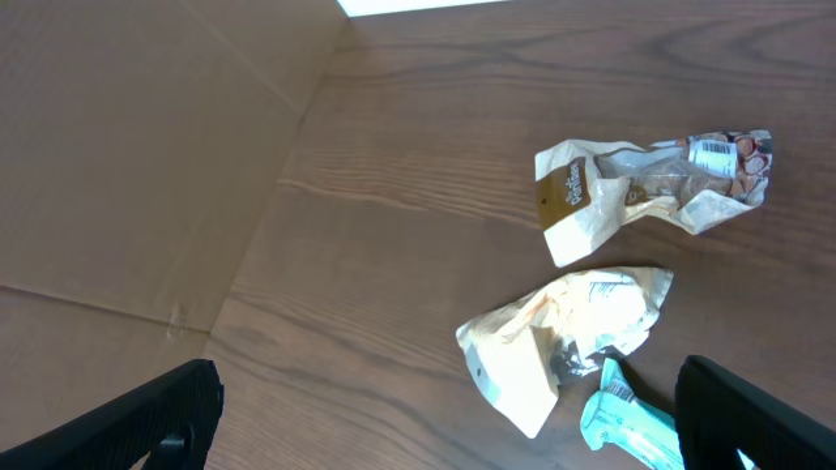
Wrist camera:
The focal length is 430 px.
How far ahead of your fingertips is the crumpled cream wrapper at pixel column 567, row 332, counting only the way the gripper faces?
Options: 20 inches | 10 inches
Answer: 10 inches
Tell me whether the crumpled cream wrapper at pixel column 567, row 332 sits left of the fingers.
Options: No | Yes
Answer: No
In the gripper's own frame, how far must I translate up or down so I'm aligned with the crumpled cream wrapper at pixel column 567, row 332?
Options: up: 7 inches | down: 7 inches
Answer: down: 7 inches
